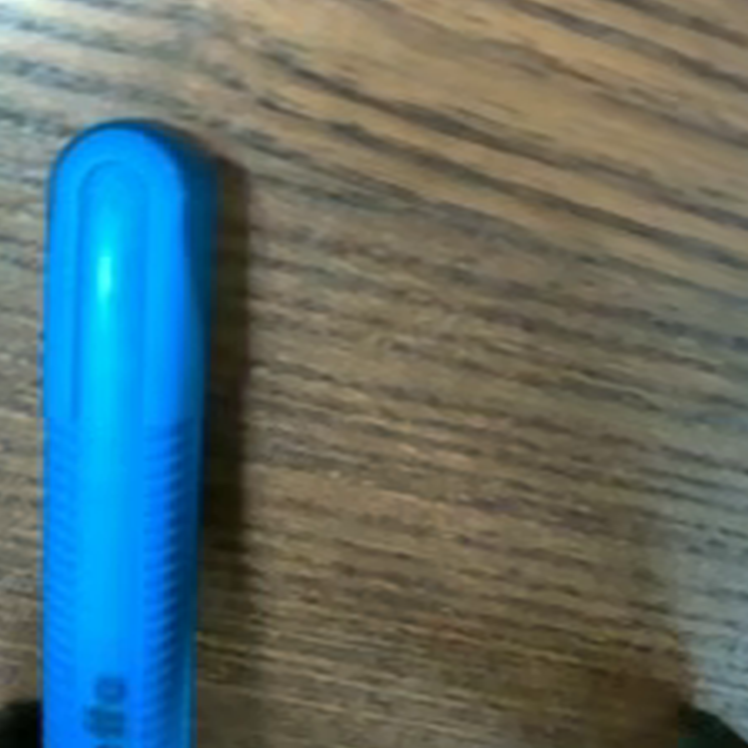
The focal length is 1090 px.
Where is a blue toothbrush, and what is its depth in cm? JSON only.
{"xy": [131, 198], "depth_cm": 7.2}
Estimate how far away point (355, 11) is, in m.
0.08
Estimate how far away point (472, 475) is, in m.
0.09
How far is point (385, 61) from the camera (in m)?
0.08
